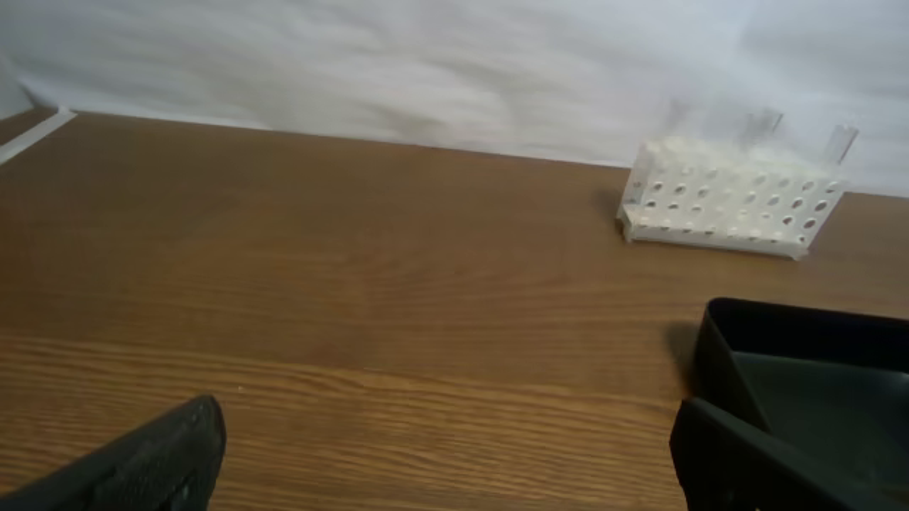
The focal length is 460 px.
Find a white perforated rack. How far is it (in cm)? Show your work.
Location: (717, 196)
Edges: (726, 247), (737, 146)
Size in the image = √((737 - 726)² + (247 - 146)²) = 102 px
Actual size ≈ 9.6 cm
Depth = focal length × actual size / size in the image = 460 × 9.6 / 102 = 43.3 cm
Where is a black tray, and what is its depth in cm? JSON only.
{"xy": [800, 368], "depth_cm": 32.6}
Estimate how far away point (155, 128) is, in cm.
57.9
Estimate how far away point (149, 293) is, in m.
0.34
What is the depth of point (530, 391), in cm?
29.3
